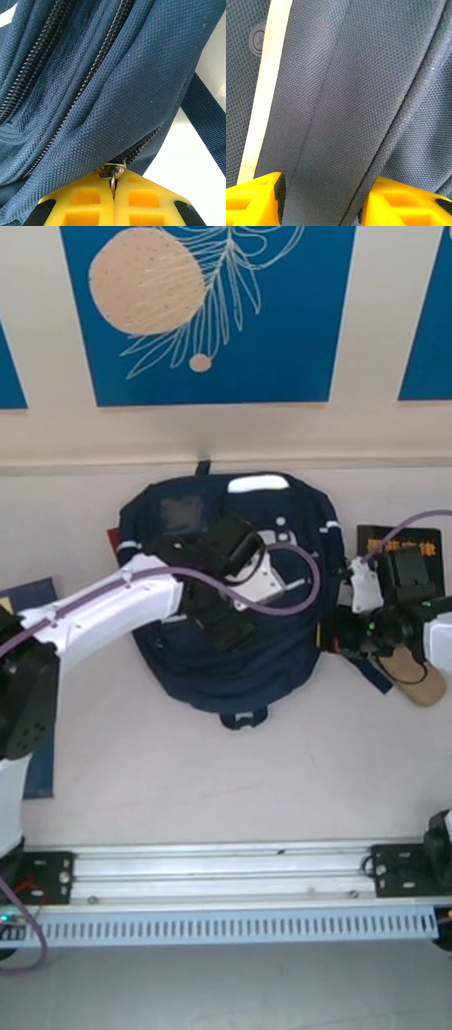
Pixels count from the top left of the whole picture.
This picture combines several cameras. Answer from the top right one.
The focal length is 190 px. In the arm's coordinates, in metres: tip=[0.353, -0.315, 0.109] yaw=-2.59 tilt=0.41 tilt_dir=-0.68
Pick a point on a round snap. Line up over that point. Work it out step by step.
Round snap: at (258, 40)
Where the gripper would land: (320, 180)
Gap right in the image ≈ -0.032 m
Gap up in the image ≈ 0.072 m
Image right, in the arm's axes = (cos(yaw), sin(yaw)) = (cos(-2.59), sin(-2.59)) = (-0.852, -0.524)
Image up, in the arm's axes = (-sin(yaw), cos(yaw)) = (0.524, -0.852)
Move = gap right * image right + gap up * image up = -0.032 * (-0.852, -0.524) + 0.072 * (0.524, -0.852) = (0.065, -0.045) m
New position = tip + move = (0.353, -0.315) + (0.065, -0.045) = (0.418, -0.360) m
Distance to move = sqrt(0.065^2 + (-0.045)^2) = 0.079 m
Lined up already (within 0.02 m)? 0.079 >= 0.02, so no
